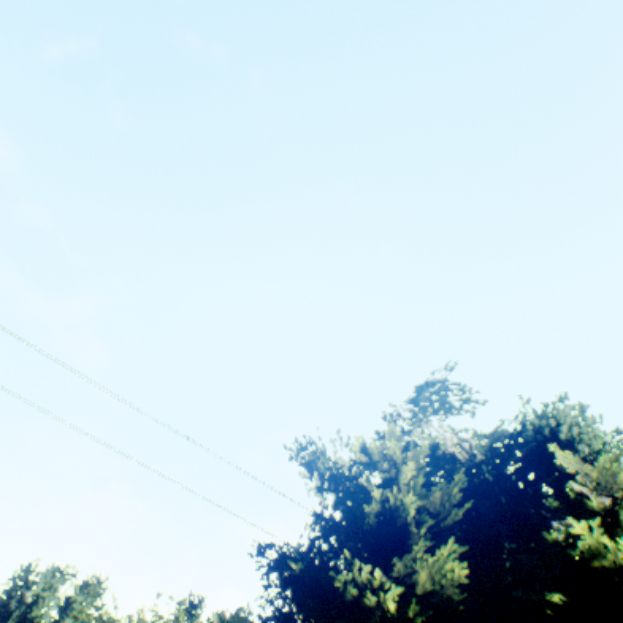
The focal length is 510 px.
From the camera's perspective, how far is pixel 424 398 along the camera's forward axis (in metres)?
15.0

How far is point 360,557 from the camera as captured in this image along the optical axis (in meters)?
10.4

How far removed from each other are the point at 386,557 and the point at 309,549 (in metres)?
4.66

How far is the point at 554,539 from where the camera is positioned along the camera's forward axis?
7349 millimetres

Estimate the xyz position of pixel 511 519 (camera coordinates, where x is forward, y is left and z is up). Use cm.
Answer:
(1318, -482, -512)

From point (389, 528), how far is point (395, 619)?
1.57 metres

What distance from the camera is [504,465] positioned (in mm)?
13581

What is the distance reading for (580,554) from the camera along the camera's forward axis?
709 cm

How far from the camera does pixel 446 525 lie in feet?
34.7

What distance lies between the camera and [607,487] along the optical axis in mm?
8328

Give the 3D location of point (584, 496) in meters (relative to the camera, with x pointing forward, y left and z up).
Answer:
(8.04, -3.98, -2.75)

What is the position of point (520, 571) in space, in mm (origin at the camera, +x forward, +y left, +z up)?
(12296, -4701, -5964)

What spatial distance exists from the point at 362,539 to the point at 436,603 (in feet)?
5.36

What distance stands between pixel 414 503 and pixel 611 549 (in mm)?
3572

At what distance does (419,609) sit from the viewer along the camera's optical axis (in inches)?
340

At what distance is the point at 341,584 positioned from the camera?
28.3ft
